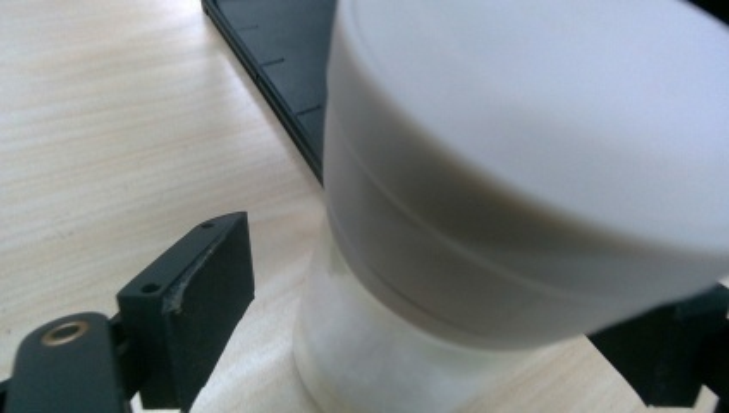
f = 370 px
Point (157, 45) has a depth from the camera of 24.8 cm.
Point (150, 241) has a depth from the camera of 17.0 cm.
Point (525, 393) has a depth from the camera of 15.6 cm.
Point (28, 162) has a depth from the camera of 18.3 cm.
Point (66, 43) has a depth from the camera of 23.5 cm.
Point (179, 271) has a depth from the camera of 6.5 cm.
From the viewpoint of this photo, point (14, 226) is 16.4 cm away.
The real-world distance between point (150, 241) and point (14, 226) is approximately 5.8 cm.
